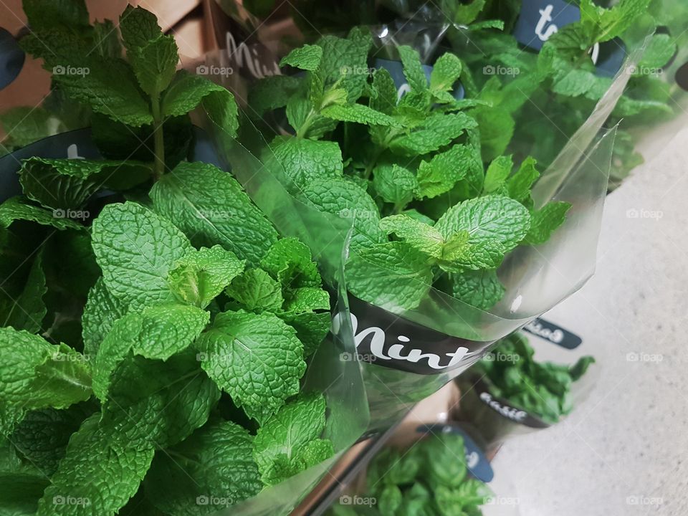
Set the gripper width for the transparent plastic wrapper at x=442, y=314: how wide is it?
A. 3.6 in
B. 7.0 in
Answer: B
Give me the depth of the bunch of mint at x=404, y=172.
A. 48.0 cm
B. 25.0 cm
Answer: A
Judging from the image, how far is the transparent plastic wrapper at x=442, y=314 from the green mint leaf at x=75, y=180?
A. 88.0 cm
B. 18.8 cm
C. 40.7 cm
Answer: B
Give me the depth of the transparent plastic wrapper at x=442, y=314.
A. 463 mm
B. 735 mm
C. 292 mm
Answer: A
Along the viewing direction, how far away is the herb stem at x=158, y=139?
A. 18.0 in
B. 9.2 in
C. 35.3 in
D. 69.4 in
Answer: A
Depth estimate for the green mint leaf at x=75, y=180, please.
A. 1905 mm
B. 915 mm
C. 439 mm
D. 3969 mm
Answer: C
